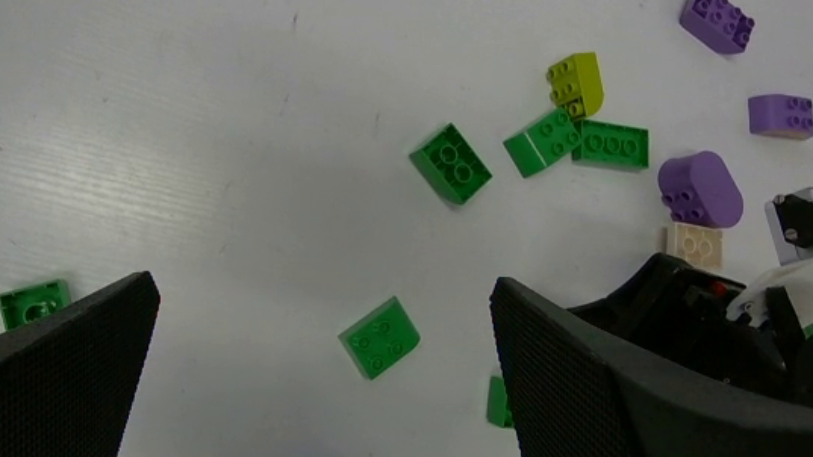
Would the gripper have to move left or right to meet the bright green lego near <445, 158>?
right
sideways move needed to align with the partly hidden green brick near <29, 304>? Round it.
left: 0.16 meters
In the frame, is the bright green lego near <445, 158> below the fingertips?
no
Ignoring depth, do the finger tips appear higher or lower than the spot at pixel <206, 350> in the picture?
higher
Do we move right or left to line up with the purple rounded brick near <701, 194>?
right
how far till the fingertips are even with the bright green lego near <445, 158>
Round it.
approximately 0.21 meters
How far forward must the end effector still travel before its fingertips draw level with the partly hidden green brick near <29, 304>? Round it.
approximately 0.08 meters
